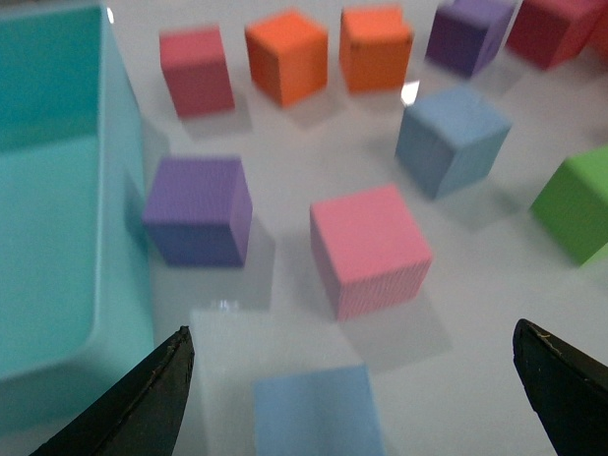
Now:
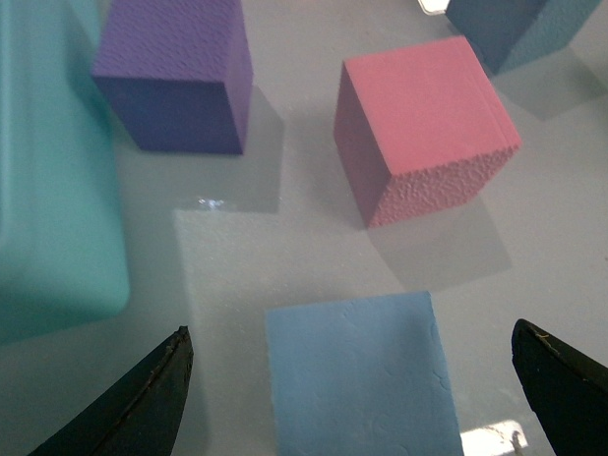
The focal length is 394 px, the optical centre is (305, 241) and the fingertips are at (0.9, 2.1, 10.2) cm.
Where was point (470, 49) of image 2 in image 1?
[398, 191]
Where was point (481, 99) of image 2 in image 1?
[405, 228]
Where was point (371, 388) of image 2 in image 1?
[325, 434]
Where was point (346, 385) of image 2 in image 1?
[307, 432]
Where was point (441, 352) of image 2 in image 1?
[374, 407]
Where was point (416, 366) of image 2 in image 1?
[357, 417]
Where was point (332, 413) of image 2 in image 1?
[296, 452]
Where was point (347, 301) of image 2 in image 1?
[310, 372]
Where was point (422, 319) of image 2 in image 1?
[362, 384]
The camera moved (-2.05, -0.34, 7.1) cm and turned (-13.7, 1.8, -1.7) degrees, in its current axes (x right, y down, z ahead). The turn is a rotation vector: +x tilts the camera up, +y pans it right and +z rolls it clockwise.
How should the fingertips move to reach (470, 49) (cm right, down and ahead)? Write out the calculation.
In image 1: (398, 191)
Lens distortion: small
Corrected for the turn = (398, 191) rotated by (13.7, -1.8, 1.7) degrees = (393, 94)
Shift in x = 393 - 470 = -77 px
Pixels from centre = 393 - 305 = 88 px
Depth = (focal length · move right - pixels from centre · move ahead) / shift = (394 · (-2.05) - 88 · 7.1) / (-77) = (-807.7 - 624.8) / (-77) = -1432.5 / (-77) = 18.6 cm
Right of the camera ≈ 7.9 cm
Down from the camera ≈ -9.2 cm
Offset = (right, down, depth) - fingertips = (7.9, -9.2, 18.6) - (0.9, 2.1, 10.2) = (7.0, -11.3, 8.4) cm
Is that point where the fingertips would close? no
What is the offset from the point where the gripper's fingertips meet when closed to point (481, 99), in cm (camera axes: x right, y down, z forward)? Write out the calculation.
In image 1: (405, 228)
Lens distortion: small
Corrected for the turn = (405, 228) rotated by (13.7, -1.8, 1.7) degrees = (397, 134)
Shift in x = 397 - 481 = -84 px
Pixels from centre = 397 - 305 = 92 px
Depth = (focal length · move right - pixels from centre · move ahead) / shift = (394 · (-2.05) - 92 · 7.1) / (-84) = (-807.7 - 653.2) / (-84) = -1460.9 / (-84) = 17.4 cm
Right of the camera = (x - centre x) · depth / focal length = (481 - 305) · 17.4 / 394 = 7.8 cm
Down from the camera = (y - centre y) · depth / focal length = (99 - 241) · 17.4 / 394 = -6.3 cm
Offset = (right, down, depth) - fingertips = (7.8, -6.3, 17.4) - (0.9, 2.1, 10.2) = (6.9, -8.4, 7.2) cm
Is that point where the fingertips would close? no
